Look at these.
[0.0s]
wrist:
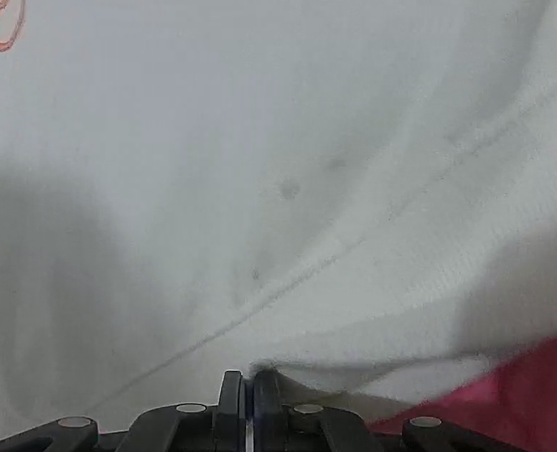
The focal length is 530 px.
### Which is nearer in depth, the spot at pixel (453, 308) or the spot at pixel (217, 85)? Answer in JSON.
{"estimate": "spot at pixel (453, 308)"}

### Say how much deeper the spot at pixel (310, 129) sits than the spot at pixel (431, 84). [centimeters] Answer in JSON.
{"estimate_cm": 2.3}

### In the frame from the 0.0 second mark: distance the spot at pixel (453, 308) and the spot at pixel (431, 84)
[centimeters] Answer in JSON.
{"estimate_cm": 5.7}

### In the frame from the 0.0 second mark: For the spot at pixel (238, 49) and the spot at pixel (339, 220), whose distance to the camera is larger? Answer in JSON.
{"estimate": "spot at pixel (238, 49)"}

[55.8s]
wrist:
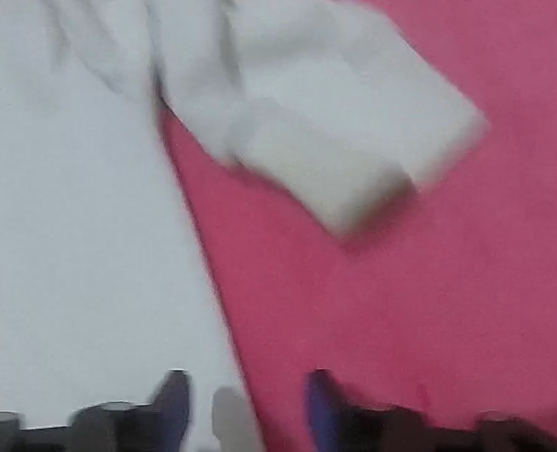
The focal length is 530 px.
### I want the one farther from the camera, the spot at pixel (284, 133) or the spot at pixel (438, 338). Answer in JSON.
{"estimate": "spot at pixel (284, 133)"}

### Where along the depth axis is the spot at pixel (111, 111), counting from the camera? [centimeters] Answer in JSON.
{"estimate_cm": 30.0}

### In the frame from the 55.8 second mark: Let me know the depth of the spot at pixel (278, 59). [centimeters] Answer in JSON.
{"estimate_cm": 27.3}

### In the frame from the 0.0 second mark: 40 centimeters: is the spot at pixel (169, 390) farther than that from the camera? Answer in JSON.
{"estimate": false}

